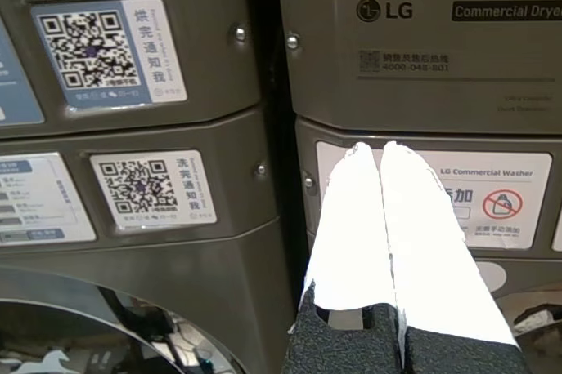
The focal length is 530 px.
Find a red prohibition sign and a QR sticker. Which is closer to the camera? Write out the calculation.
Red prohibition sign: pixel (505, 204), depth ≈ 47.0 cm
QR sticker: pixel (87, 38), depth ≈ 41.1 cm
Compare the depths: 41.1 < 47.0
Closer to the camera: QR sticker
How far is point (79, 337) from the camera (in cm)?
66.4
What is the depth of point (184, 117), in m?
0.458
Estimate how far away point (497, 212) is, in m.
0.478
